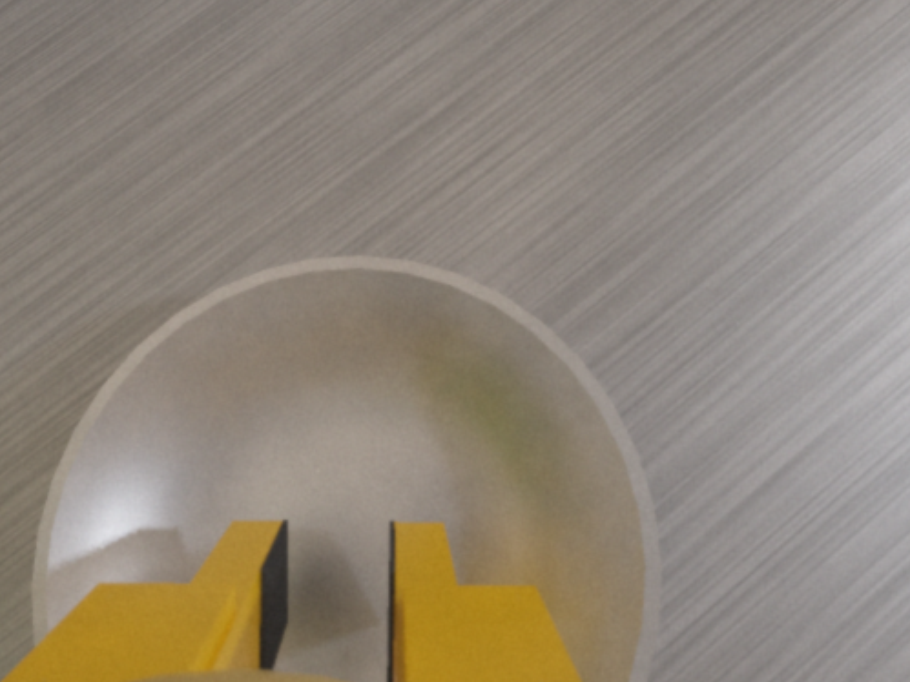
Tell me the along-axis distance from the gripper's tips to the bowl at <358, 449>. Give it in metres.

0.023 metres.

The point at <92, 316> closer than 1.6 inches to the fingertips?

No.

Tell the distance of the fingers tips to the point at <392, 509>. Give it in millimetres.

22 millimetres.

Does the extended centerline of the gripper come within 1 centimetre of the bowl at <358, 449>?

No.

